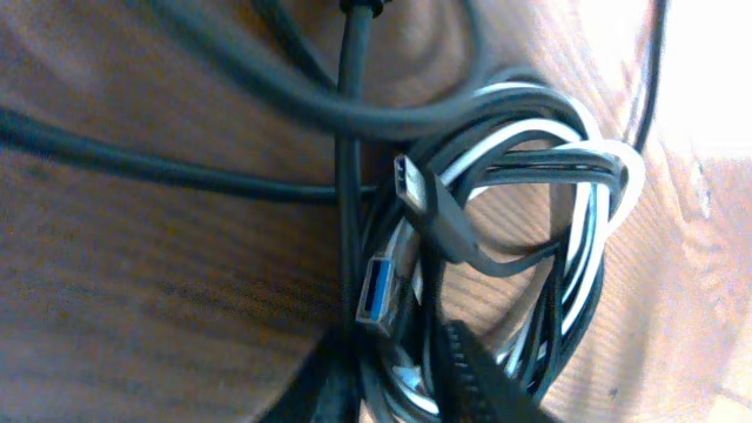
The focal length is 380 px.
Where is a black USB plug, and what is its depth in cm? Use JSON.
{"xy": [435, 213], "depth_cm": 8.3}
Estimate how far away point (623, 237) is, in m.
0.22
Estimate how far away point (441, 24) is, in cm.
10.1
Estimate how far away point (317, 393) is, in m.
0.06
